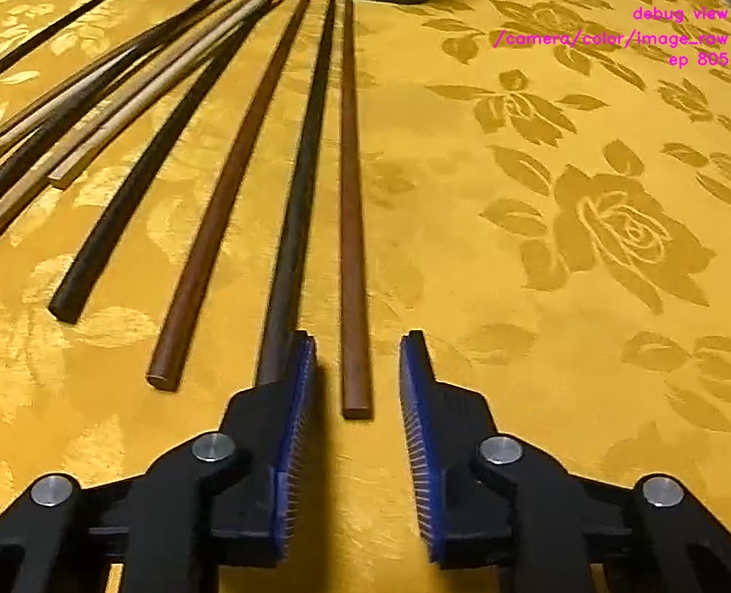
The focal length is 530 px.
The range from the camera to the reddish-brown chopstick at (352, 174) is 7in.
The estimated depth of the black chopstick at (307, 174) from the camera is 7in.
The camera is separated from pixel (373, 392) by 5in.
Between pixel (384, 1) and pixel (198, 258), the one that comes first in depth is pixel (198, 258).
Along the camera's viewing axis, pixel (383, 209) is 7in out.
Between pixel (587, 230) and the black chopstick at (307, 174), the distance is 4in.
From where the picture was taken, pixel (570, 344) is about 5in away.
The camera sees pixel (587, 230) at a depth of 6in.
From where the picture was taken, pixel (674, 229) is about 7in away.
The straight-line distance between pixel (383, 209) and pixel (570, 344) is 3in.
